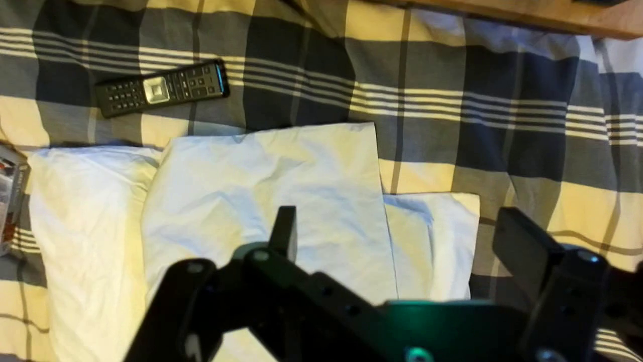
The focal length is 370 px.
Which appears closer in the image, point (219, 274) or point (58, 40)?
point (219, 274)

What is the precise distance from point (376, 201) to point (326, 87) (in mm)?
172

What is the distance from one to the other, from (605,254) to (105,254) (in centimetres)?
67.6

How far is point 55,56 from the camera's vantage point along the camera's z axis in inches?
21.10

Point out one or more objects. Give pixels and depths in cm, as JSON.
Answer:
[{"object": "disc case", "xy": [10, 191], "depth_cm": 57.5}, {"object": "black remote", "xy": [163, 88], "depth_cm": 52.3}]

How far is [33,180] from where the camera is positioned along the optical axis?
54.3 centimetres

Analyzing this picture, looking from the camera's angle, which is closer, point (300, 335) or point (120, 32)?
point (300, 335)

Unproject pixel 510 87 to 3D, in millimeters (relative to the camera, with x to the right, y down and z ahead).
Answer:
(234, -120, 465)

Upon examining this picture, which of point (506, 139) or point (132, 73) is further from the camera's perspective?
point (132, 73)

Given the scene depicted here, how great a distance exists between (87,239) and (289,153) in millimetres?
315

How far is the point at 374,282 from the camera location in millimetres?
504

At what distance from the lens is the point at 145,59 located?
52.6 cm

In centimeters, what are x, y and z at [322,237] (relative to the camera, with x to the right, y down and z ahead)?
(-0.2, 7.5, 50.1)

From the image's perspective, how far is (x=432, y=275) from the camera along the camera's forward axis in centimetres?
50.5

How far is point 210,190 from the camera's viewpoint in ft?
1.635

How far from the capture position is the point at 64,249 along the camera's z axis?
0.534 m

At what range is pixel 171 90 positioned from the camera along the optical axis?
0.521 m

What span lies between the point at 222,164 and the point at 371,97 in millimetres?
220
